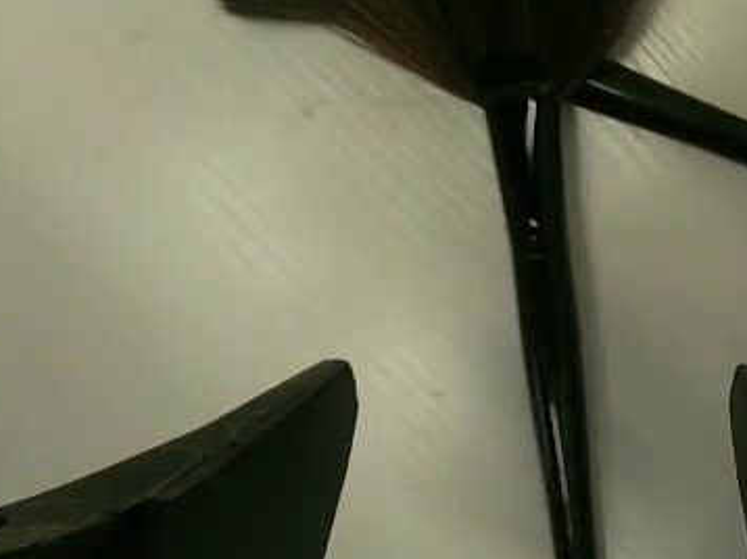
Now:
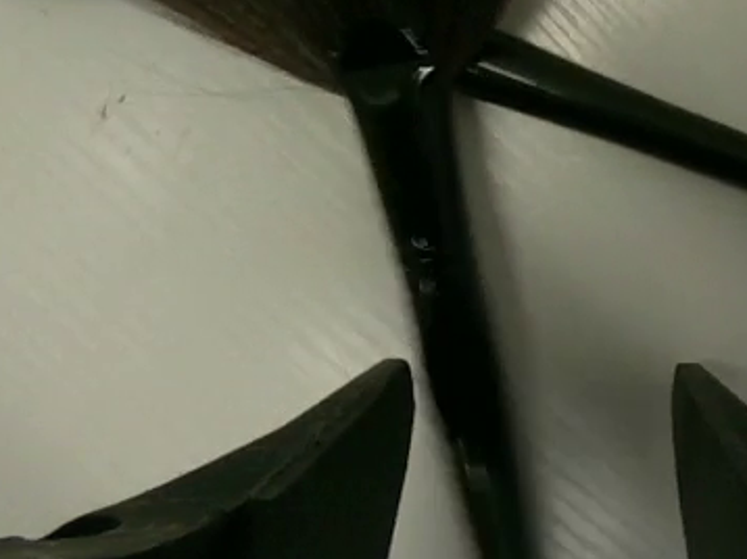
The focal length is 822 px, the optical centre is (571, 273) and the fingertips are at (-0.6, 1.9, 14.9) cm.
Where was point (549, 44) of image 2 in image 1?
[645, 69]
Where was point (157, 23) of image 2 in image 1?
[351, 49]
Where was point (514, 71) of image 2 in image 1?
[616, 90]
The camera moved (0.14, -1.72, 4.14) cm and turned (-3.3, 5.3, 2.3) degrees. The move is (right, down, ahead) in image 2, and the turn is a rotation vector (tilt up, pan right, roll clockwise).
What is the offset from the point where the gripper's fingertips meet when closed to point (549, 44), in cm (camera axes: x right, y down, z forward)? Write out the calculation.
In image 1: (645, 69)
Lens distortion: small
Corrected for the turn = (645, 69) rotated by (3.3, -5.3, -2.3) degrees = (560, 17)
Parallax in y = 17 - 44 = -27 px
Pixels from centre = 17 - 273 = -256 px
Depth = (focal length * move down - pixels from centre * move ahead) / parallax = (822 * (-1.72) - (-256) * 4.14) / (-27) = (-1413.84 - (-1059.84)) / (-27) = -354 / (-27) = 13.1 cm
Right of the camera = (x - centre x) * depth / focal length = (549 - 571) * 13.1 / 822 = -0.4 cm
Down from the camera = (y - centre y) * depth / focal length = (44 - 273) * 13.1 / 822 = -3.6 cm
From the fingertips = (right, down, depth) - fingertips = (-0.4, -3.6, 13.1) - (-0.6, 1.9, 14.9) = (0.2, -5.5, -1.8) cm
Would the fingertips close on that exact spot? no
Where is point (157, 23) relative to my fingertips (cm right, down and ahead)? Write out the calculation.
In image 1: (351, 49)
Lens distortion: small
Corrected for the turn = (351, 49) rotated by (3.3, -5.3, -2.3) degrees = (252, 1)
Parallax in x = 252 - 157 = 95 px
Pixels from centre = 252 - 571 = -319 px
Depth = (focal length * move right - pixels from centre * move ahead) / parallax = (822 * 0.14 - (-319) * 4.14) / 95 = (115.08 - (-1320.66)) / 95 = 1435.74 / 95 = 15.1 cm
Right of the camera = (x - centre x) * depth / focal length = (157 - 571) * 15.1 / 822 = -7.6 cm
Down from the camera = (y - centre y) * depth / focal length = (23 - 273) * 15.1 / 822 = -4.6 cm
From the fingertips = (right, down, depth) - fingertips = (-7.6, -4.6, 15.1) - (-0.6, 1.9, 14.9) = (-7.0, -6.5, 0.2) cm
Would the fingertips close on that exact spot? no
